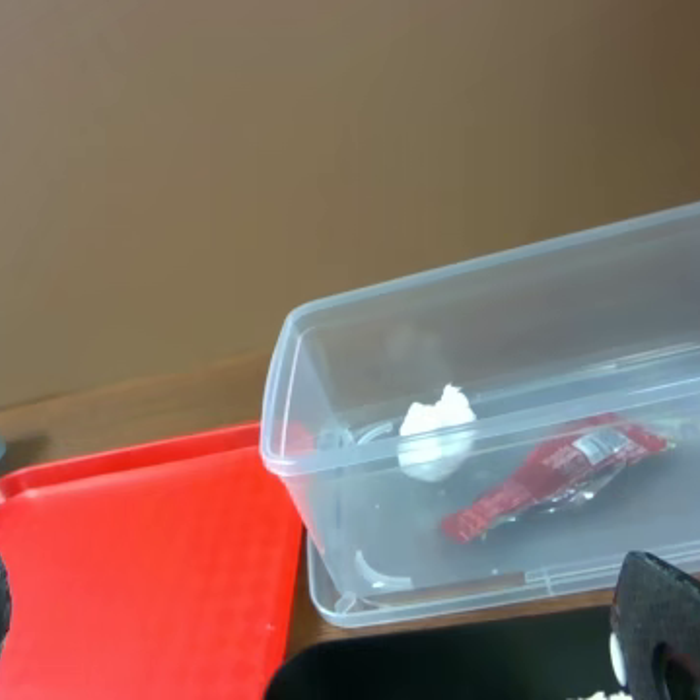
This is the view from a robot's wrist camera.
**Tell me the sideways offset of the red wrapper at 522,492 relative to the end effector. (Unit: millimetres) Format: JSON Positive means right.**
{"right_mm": 109}

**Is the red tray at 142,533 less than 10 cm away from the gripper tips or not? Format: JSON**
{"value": false}

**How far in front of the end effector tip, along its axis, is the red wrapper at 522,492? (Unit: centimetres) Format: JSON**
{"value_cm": 19.8}

